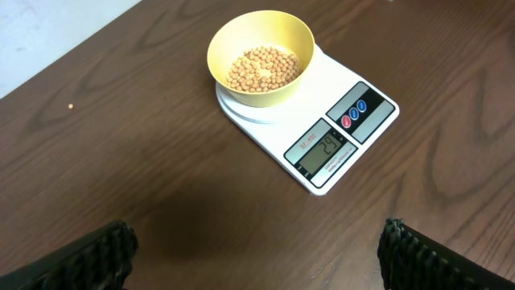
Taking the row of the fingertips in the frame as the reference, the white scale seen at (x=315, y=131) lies above it.
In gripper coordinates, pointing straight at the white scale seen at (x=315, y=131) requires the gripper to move down.
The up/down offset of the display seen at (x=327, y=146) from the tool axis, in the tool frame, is 5.9 cm down.
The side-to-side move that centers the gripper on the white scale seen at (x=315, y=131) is 6.6 cm right.
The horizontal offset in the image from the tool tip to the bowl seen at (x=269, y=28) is 1.2 cm right.
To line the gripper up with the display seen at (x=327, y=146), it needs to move 7.8 cm right.
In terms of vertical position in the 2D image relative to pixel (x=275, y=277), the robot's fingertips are further up.
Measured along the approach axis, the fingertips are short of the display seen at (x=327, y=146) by 19.6 cm.
